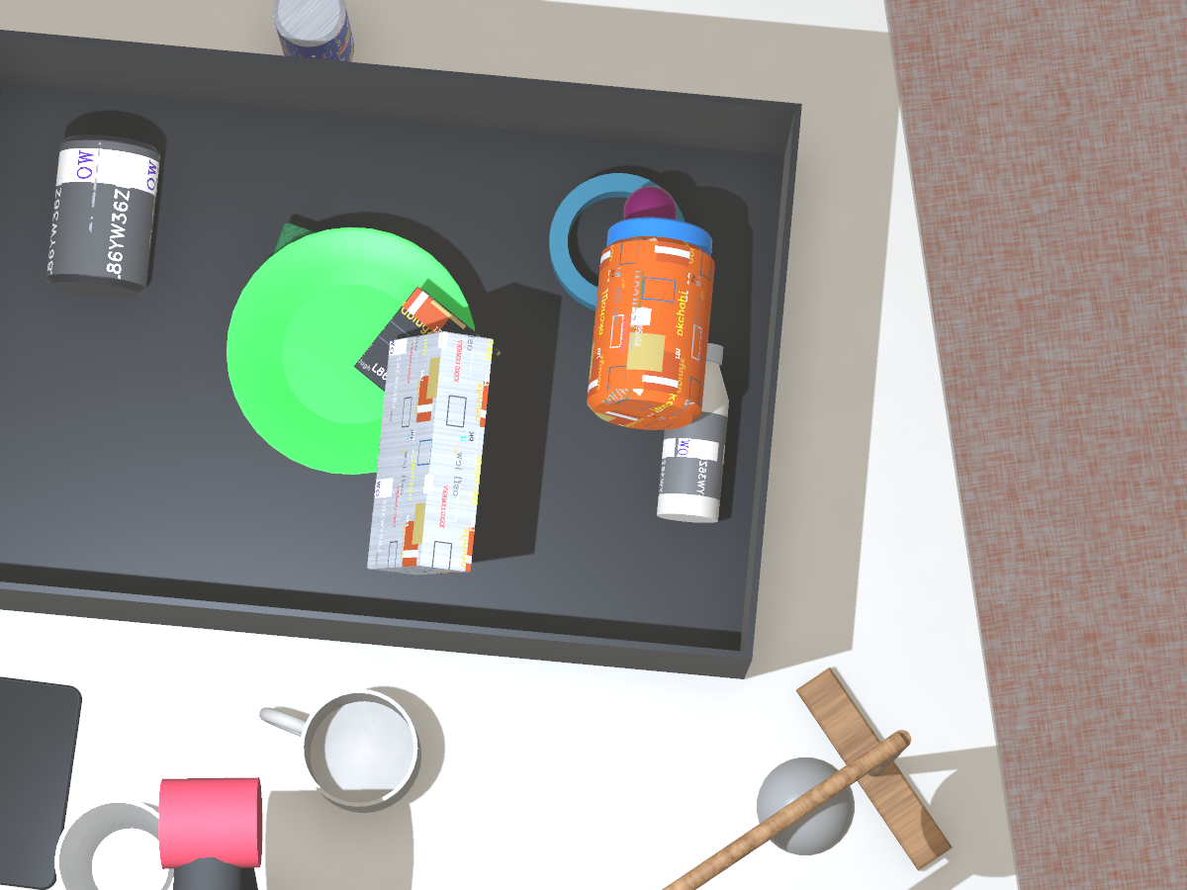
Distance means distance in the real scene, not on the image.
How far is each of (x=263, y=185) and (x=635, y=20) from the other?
1.005ft

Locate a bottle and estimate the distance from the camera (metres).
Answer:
(696, 454), 3.467 metres

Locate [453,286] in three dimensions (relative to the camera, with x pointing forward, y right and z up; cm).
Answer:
(347.6, -10.3, 11.7)

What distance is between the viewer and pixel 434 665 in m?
3.494

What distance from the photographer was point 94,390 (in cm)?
351.8

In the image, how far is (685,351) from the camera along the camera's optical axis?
134.29 inches

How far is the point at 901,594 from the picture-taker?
3.502m

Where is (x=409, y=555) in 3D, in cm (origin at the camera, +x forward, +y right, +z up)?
(334.2, -13.0, -7.8)

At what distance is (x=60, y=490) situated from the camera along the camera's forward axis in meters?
3.508

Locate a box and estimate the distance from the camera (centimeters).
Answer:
(430, 454), 333.1 centimeters

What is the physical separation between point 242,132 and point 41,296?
0.195 meters

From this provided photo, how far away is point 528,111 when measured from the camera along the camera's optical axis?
11.385 ft

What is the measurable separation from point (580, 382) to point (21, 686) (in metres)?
0.471

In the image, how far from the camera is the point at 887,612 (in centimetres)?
350.0

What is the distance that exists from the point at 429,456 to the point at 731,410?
288 millimetres

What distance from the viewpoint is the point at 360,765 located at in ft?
11.417
